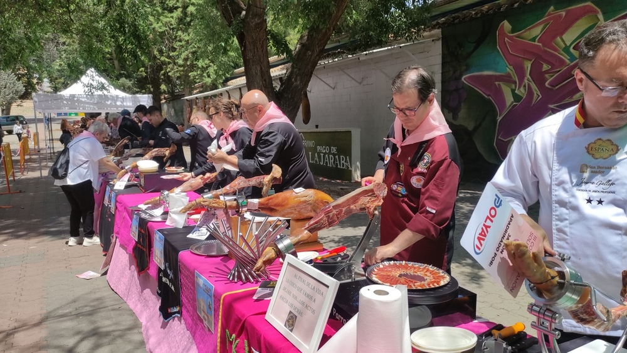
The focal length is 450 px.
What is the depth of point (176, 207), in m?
3.066
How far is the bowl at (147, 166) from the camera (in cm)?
466.0
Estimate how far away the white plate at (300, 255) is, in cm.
218.5
